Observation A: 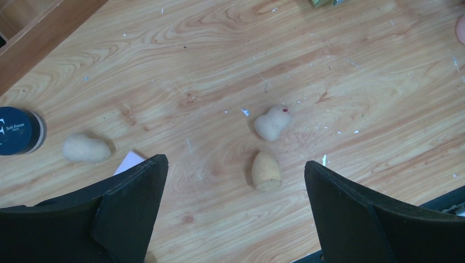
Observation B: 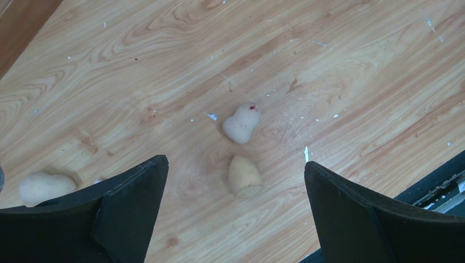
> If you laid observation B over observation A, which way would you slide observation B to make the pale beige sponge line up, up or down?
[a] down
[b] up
a
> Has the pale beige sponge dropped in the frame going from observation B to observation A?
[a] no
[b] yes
b
